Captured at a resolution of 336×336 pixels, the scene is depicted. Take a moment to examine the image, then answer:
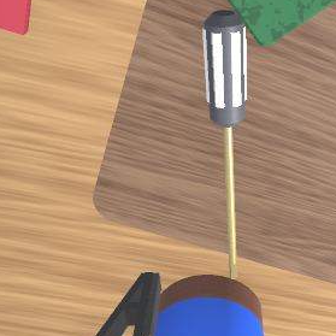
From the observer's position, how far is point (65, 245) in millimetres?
247

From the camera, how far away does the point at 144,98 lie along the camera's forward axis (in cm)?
19.9

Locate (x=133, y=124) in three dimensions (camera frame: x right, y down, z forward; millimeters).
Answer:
(-14, -18, 206)

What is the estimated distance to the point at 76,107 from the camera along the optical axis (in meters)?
0.205

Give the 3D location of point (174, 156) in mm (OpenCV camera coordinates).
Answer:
(3, -5, 212)

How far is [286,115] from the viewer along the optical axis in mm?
195

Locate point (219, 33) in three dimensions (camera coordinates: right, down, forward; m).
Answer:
(0.018, -0.046, 0.167)

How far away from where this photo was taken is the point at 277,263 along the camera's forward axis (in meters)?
0.238

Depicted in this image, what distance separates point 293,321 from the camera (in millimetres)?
261

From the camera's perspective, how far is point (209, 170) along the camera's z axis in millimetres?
214

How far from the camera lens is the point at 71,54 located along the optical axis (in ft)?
0.635

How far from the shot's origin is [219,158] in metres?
0.210
